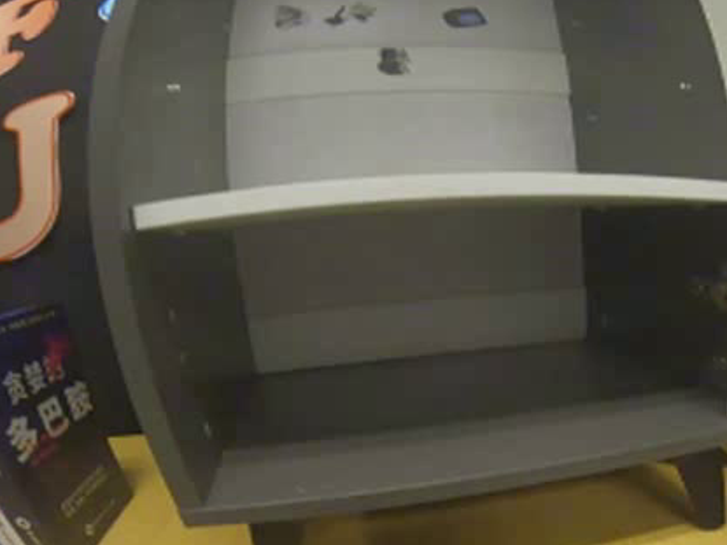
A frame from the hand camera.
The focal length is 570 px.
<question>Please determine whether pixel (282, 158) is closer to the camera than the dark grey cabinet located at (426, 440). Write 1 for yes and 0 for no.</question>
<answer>0</answer>
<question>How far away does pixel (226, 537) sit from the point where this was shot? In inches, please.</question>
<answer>17.3</answer>
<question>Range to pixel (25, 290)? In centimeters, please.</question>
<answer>64.3</answer>
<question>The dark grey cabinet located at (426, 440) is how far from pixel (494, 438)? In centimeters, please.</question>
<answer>4.5</answer>
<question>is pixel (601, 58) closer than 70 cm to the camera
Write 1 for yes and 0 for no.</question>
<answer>1</answer>
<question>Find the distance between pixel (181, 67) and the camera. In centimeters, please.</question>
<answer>40.1</answer>
